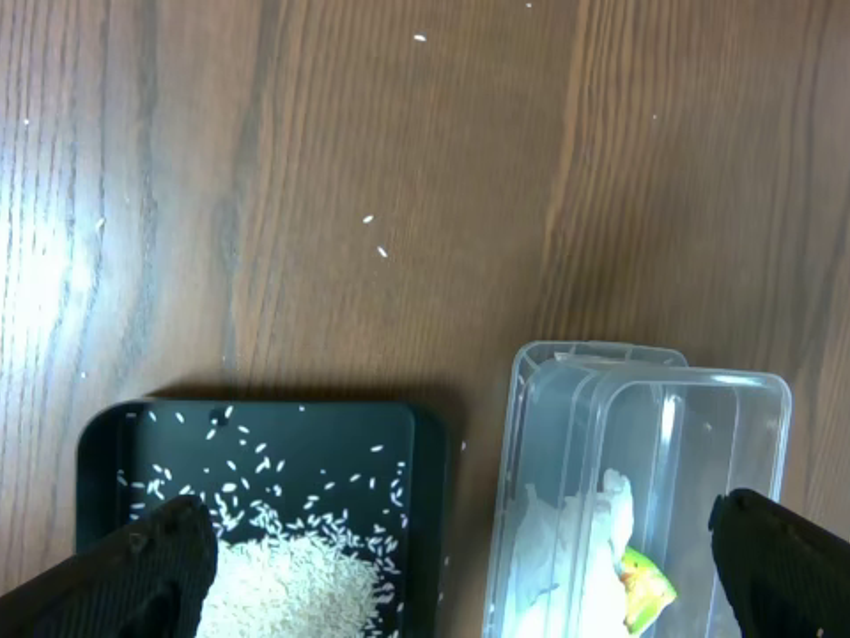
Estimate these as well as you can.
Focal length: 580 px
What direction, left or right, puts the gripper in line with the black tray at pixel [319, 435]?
left
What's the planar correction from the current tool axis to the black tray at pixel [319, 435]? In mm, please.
84 mm to the left, then 143 mm down
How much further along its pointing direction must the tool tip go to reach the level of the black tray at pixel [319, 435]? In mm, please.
roughly 211 mm
